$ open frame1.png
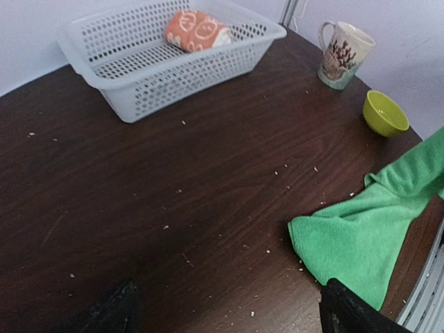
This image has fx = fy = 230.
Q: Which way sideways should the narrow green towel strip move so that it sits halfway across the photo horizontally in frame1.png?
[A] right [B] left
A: B
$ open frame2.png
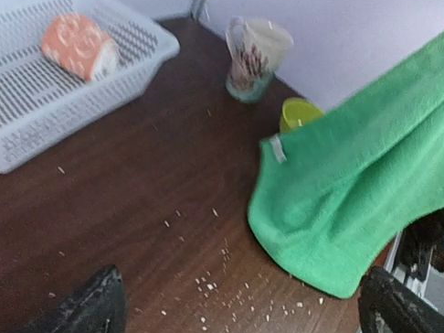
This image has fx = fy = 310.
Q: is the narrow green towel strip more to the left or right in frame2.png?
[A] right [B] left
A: A
